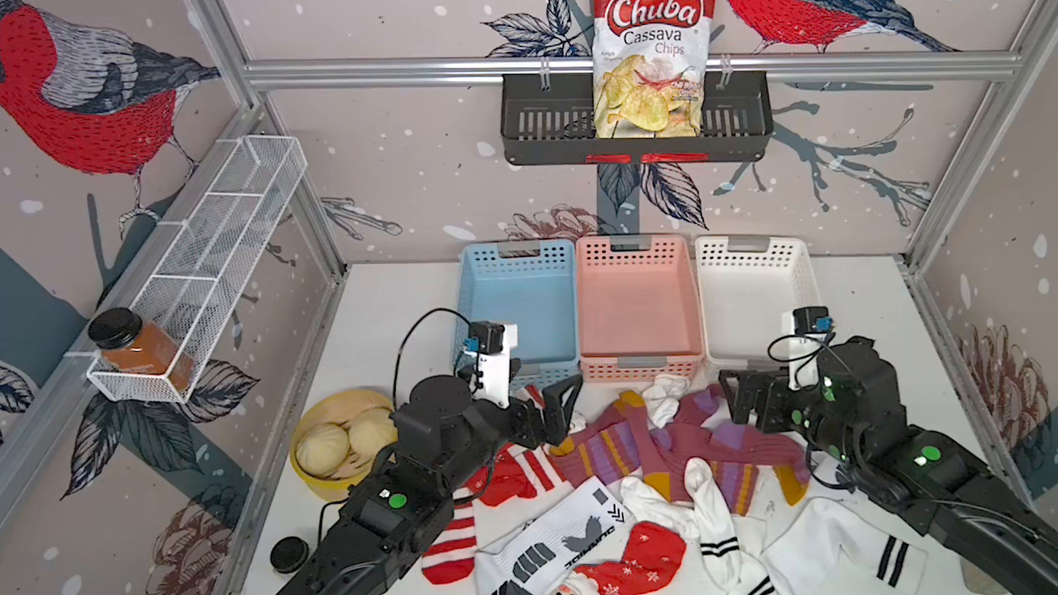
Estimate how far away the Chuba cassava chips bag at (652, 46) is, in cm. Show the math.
Actual span ≈ 17.1 cm
Edge pixels: (592, 46), (711, 46)
Apparent span = 711 - 592 = 119 px
Focal length ≈ 610 px
Depth = focal length × actual span / apparent span = 610 × 17.1 / 119 = 87.7 cm
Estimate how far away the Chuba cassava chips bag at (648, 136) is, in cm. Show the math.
Actual span ≈ 15.6 cm
Edge pixels: (595, 135), (701, 136)
Apparent span = √((701 - 595)² + (136 - 135)²) = 106 px
Depth = focal length × actual span / apparent span = 610 × 15.6 / 106 = 89.8 cm
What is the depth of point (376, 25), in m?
0.914
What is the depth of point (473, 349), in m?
0.630
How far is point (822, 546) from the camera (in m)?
0.860
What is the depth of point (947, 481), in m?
0.524
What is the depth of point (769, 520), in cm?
88.7
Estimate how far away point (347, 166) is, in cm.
111.2
